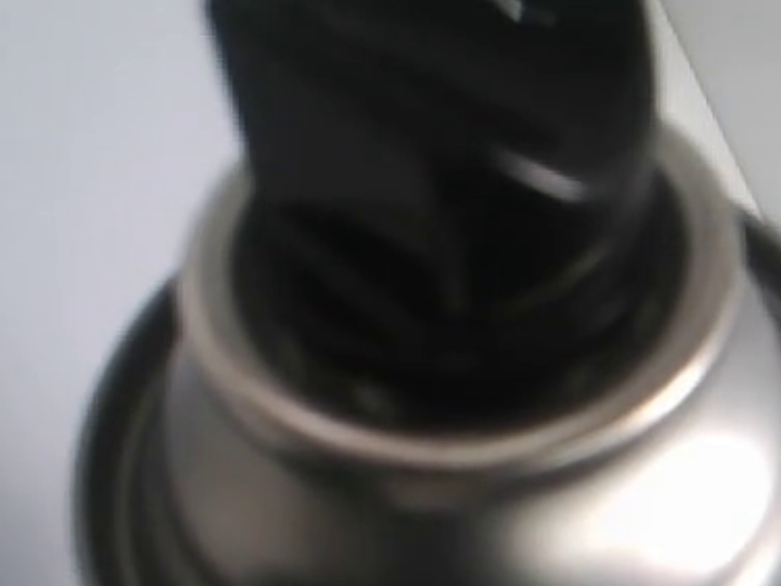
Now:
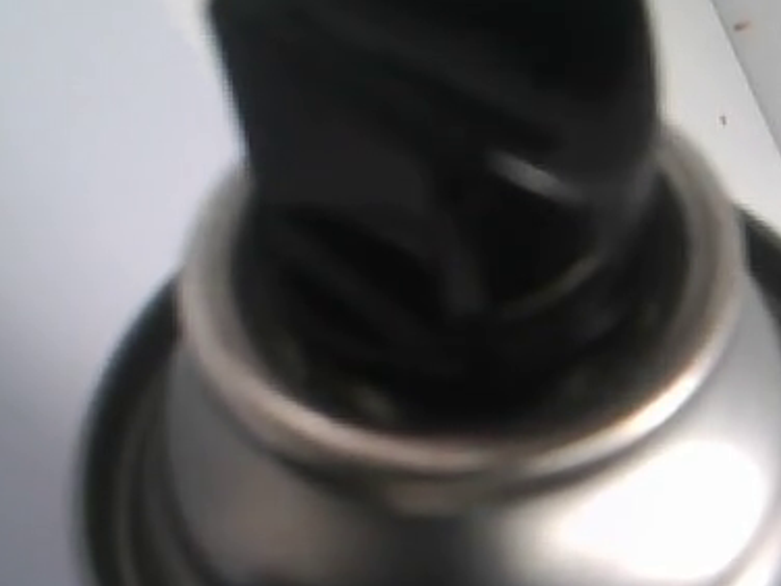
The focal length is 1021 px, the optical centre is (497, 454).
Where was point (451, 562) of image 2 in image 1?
moved
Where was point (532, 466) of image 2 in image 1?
moved
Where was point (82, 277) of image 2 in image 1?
[100, 122]
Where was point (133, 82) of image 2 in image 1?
out of view
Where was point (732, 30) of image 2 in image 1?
out of view
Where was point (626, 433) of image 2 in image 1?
moved
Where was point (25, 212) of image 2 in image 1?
[55, 70]
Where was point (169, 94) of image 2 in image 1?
out of view
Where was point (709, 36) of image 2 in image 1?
out of view
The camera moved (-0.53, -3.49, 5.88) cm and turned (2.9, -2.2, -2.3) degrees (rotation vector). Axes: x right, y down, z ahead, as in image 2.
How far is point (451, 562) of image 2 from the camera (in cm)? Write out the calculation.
In image 1: it moved, so can't triangulate
Depth by eye ≈ 7.4 cm
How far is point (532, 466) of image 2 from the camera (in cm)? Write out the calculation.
In image 1: it moved, so can't triangulate
Depth by eye ≈ 7.2 cm
